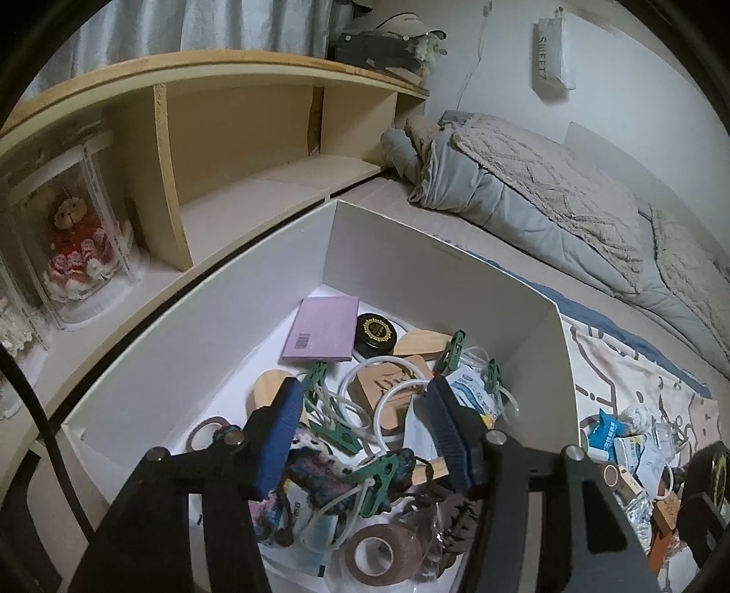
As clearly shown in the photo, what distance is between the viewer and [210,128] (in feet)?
1.45

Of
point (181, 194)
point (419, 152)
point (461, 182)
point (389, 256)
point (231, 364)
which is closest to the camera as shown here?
point (231, 364)

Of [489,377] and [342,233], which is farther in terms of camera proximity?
[342,233]

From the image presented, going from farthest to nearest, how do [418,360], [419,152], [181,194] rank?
[419,152] > [181,194] > [418,360]

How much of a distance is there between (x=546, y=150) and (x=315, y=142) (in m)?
0.73

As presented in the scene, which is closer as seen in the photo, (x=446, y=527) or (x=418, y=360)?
(x=446, y=527)

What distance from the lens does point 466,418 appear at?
0.09 m

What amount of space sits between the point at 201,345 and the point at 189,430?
79 millimetres

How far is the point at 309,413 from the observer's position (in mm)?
225

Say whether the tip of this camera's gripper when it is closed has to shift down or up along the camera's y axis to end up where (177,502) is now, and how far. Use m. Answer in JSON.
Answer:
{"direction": "down", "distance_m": 0.017}

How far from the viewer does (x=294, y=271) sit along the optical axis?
0.26m

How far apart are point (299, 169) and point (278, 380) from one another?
2.082ft

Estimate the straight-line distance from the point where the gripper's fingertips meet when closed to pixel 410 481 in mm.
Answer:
89

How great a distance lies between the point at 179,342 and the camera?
145mm

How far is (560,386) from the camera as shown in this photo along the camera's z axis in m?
0.18

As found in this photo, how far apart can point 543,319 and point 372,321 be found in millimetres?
183

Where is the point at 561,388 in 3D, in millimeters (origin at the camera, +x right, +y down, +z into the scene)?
(158, 60, 176)

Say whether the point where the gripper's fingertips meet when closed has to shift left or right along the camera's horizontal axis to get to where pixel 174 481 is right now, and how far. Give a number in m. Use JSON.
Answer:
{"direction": "left", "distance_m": 0.053}

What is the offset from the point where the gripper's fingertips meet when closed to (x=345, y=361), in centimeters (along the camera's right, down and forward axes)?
(-1.4, 0.7, 11.4)

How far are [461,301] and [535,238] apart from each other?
455mm

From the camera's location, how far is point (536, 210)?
560 millimetres

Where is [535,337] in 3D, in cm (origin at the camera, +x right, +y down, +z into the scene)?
(18.2, 2.6, 25.5)

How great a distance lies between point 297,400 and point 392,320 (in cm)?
23.1

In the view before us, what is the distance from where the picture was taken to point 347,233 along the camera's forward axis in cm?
29.4

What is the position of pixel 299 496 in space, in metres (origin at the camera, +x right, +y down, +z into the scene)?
(-0.040, 0.117, 0.149)

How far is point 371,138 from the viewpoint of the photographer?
0.73 m

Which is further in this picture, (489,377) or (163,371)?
(489,377)
